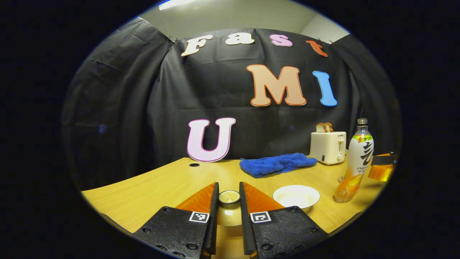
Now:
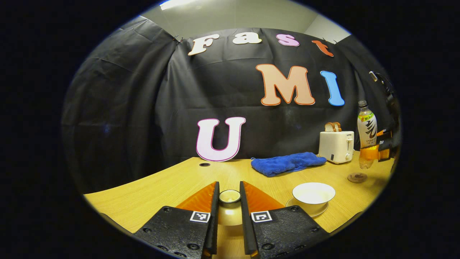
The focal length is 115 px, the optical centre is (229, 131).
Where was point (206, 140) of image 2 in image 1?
[196, 140]
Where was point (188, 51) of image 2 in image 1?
[181, 52]
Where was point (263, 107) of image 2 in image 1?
[253, 108]
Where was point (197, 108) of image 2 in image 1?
[188, 108]
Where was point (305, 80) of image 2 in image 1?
[296, 80]
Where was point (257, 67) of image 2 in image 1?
[248, 67]
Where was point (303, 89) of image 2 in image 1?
[294, 89]
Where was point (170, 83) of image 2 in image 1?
[162, 84]
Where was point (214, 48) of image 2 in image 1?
[206, 49]
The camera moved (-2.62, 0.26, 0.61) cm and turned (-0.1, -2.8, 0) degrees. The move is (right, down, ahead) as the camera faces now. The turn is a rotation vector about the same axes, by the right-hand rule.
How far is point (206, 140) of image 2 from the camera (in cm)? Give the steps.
Same point in image 1: (196, 140)
Lens distortion: small
Corrected for the turn = (196, 140) rotated by (0.1, 2.8, 0) degrees = (202, 140)
Shift in x = 202 - 206 = -4 px, too small to triangulate
Estimated depth ≈ 65.2 cm
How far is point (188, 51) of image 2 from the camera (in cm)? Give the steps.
Same point in image 1: (181, 52)
Lens distortion: too large to triangulate
Estimated depth ≈ 71.1 cm
